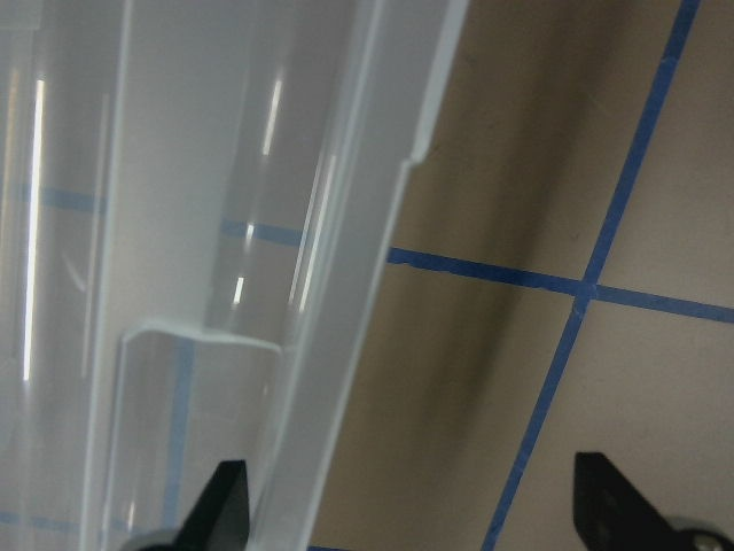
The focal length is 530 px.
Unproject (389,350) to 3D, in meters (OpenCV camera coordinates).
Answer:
(0.013, 0.048, 0.341)

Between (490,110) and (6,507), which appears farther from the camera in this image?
(6,507)

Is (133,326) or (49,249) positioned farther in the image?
(133,326)

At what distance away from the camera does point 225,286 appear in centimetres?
31.9

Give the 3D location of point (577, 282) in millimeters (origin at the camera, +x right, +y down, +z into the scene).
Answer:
(129, 5, 331)

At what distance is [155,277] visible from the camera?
1.030 ft

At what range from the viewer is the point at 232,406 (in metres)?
0.35

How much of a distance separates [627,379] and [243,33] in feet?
1.04

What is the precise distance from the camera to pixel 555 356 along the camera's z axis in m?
0.35

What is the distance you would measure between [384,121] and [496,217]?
0.09 metres

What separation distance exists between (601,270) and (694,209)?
2.50 inches

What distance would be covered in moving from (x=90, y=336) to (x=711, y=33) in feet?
1.29

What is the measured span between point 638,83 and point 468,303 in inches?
6.09

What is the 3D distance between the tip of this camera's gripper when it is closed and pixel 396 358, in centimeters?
18.3

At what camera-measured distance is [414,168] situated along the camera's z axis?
0.984ft

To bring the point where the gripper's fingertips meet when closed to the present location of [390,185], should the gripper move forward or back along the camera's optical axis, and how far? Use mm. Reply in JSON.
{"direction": "forward", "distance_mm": 142}

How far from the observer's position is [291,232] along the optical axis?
1.014ft

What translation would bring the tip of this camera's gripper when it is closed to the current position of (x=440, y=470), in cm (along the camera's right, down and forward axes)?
(3.9, 8.0, 21.8)

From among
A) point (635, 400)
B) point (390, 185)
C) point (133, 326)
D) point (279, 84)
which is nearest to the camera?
point (279, 84)

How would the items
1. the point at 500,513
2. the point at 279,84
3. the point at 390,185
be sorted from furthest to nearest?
1. the point at 500,513
2. the point at 390,185
3. the point at 279,84

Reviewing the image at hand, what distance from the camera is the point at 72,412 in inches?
13.53

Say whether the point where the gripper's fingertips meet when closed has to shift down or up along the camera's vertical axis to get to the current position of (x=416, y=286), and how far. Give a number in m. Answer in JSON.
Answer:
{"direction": "up", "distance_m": 0.051}

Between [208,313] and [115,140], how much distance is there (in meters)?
0.11

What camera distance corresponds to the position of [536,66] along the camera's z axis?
284mm

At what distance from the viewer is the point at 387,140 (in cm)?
29.4

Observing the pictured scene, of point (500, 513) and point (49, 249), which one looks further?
point (500, 513)

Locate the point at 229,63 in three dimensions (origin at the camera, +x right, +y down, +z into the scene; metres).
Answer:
(-0.072, -0.109, 0.274)
